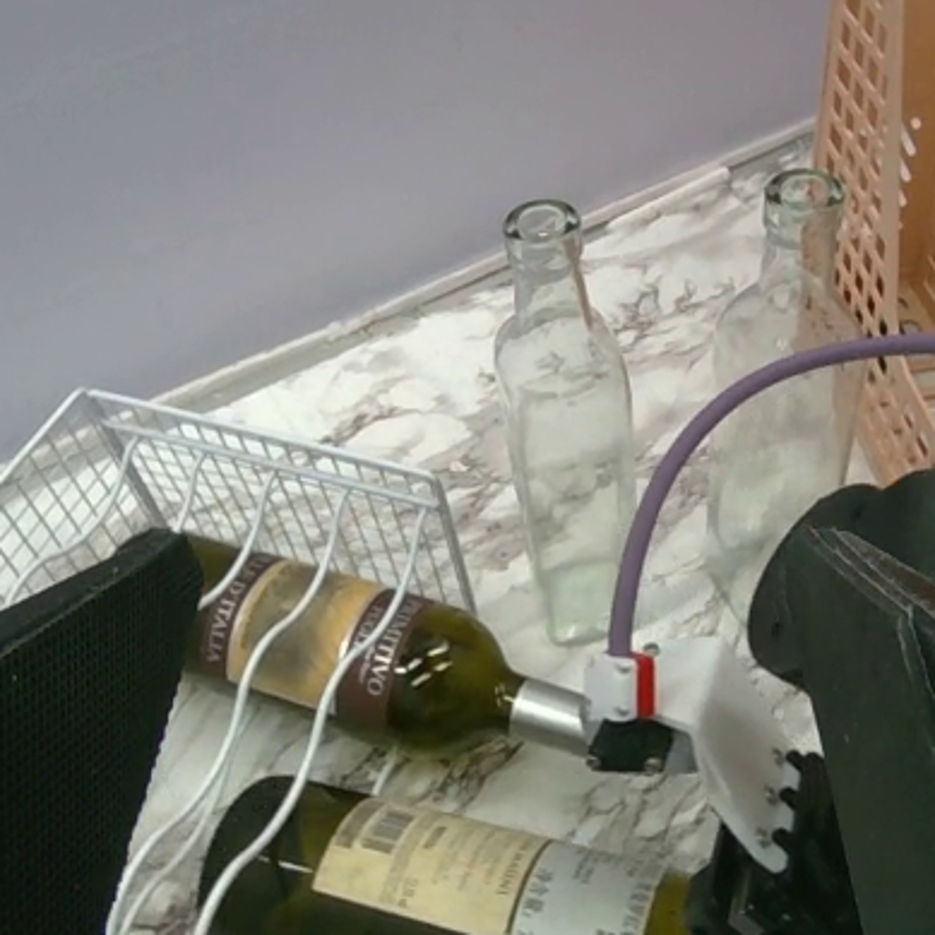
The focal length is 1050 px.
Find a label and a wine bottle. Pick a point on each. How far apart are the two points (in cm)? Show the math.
Label: at (580, 924), depth ≈ 36.1 cm
Wine bottle: at (431, 695), depth ≈ 47.8 cm
Difference in the image plane ≈ 8.1 cm
Depth difference = 47.8 - 36.1 = 11.7 cm
Distance = √(difference in the image plane² + depth difference²) = √(8.1² + 11.7²) = 14.2 cm
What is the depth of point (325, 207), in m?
0.709
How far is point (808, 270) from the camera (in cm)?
41.0
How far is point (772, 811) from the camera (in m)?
0.324
